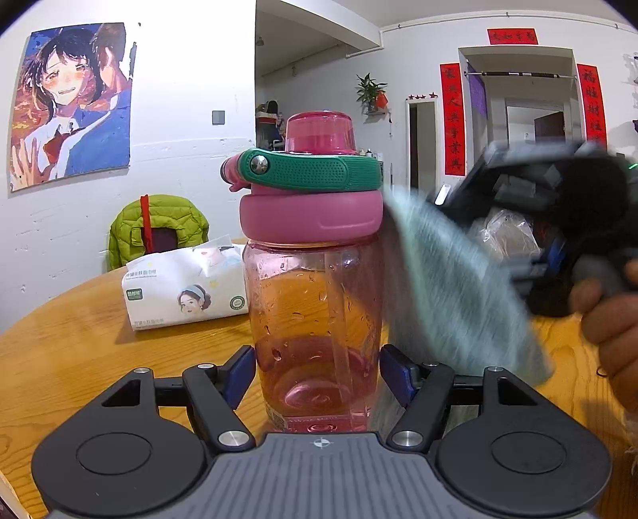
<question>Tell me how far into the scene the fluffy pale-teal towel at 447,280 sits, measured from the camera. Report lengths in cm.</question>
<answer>11.9 cm</answer>
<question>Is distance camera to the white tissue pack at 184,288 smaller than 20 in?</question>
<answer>yes</answer>
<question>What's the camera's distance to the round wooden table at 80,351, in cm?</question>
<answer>25.8 cm</answer>
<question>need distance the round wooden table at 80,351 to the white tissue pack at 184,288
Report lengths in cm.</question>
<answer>16.1 cm</answer>
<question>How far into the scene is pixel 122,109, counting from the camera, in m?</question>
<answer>1.075 m</answer>
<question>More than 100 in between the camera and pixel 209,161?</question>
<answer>no</answer>
